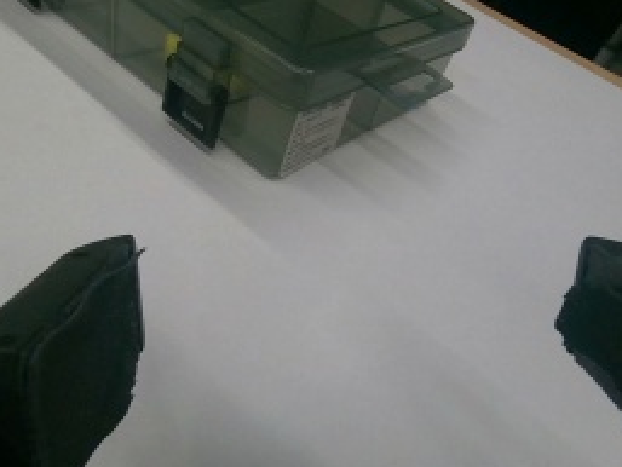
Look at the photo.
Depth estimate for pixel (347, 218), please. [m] 0.191m
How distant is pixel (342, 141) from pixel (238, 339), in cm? 10.7cm
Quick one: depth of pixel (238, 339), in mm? 143mm
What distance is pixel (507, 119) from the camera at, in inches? 11.4in
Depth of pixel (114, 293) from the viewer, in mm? 81mm
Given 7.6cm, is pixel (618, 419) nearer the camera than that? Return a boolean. false
